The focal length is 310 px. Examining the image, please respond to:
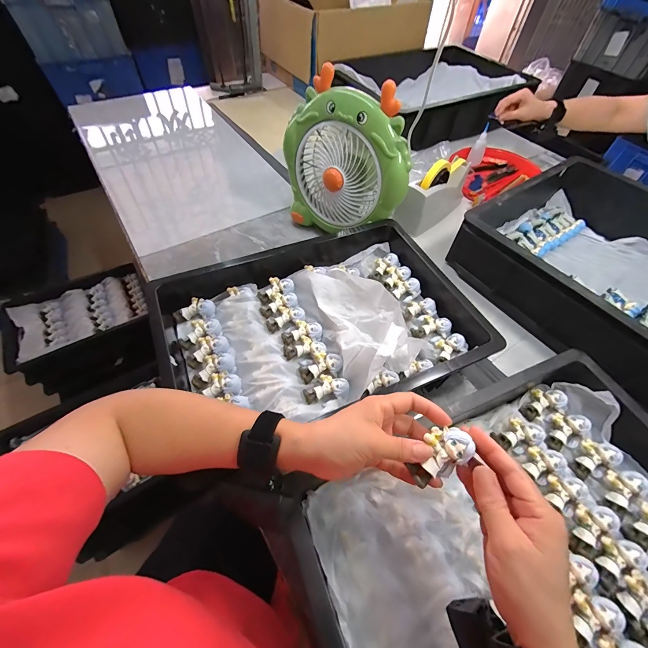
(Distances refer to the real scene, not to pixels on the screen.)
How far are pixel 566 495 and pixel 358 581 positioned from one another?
26.4 centimetres

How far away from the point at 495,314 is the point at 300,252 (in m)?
0.392

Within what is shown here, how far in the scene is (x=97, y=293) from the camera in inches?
57.90

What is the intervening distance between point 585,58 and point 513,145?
4.615ft

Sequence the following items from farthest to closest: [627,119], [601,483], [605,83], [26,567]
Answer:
[605,83], [627,119], [601,483], [26,567]

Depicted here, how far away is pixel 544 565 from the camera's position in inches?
8.38

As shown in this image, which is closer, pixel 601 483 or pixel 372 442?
pixel 372 442

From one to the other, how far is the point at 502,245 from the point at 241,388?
0.491 metres

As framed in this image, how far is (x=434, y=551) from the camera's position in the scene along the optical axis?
33.7 centimetres

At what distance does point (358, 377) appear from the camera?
419 millimetres

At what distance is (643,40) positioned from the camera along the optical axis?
4.710 feet

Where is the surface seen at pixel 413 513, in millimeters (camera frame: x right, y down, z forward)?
(106, 224, 362)

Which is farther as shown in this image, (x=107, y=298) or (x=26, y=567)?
(x=107, y=298)

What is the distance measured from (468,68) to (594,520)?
52.56 inches

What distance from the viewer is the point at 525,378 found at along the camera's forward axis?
1.313ft

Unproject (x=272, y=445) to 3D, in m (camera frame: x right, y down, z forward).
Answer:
(-0.045, 0.107, 0.269)

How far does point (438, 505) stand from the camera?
36.6 centimetres

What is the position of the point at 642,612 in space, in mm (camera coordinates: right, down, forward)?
(318, 288, 304)

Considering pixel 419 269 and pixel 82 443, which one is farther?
pixel 419 269

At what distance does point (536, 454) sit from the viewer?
0.388 m

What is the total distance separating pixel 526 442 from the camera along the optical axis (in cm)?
40.2

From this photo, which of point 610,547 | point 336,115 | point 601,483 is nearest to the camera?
point 610,547

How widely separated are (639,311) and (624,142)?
174.5 cm
